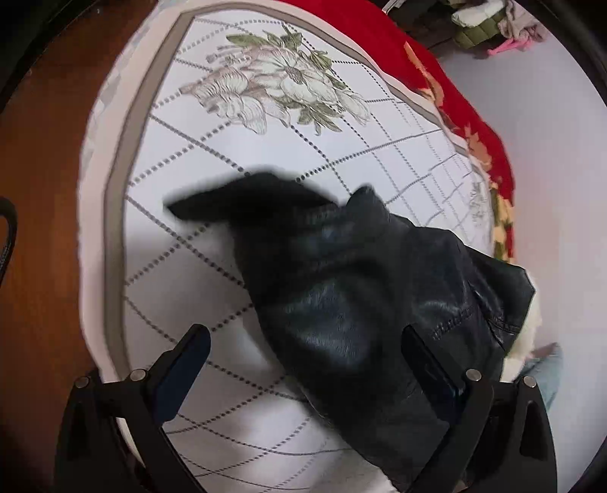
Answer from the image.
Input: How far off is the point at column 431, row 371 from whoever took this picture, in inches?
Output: 2.9 inches
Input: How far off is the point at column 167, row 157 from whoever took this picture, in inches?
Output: 4.6 inches
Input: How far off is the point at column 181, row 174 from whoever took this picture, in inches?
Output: 4.8 inches
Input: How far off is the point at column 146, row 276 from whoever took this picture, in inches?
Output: 4.4 inches
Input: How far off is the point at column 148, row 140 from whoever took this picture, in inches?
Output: 4.3 inches
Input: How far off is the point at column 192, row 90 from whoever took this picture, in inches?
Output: 4.7 inches
